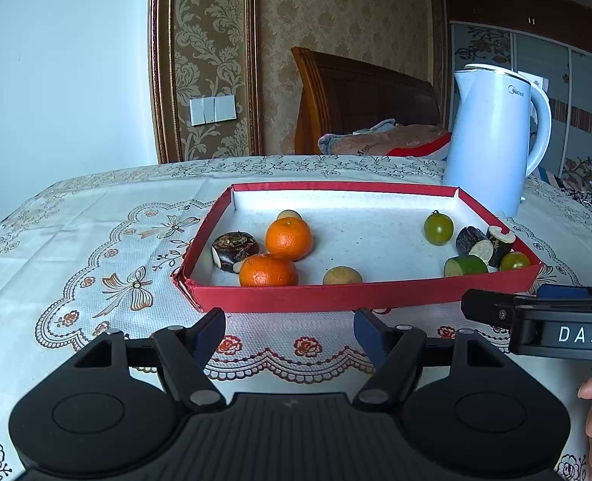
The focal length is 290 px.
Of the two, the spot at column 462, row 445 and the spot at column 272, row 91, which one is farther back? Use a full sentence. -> In terms of distance to the camera, between the spot at column 462, row 445 and the spot at column 272, row 91 the larger belongs to the spot at column 272, row 91.
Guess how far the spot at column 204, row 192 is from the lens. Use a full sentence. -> Along the camera's viewing axis, the spot at column 204, row 192 is 0.423 metres out.
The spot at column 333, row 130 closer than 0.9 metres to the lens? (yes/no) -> No.
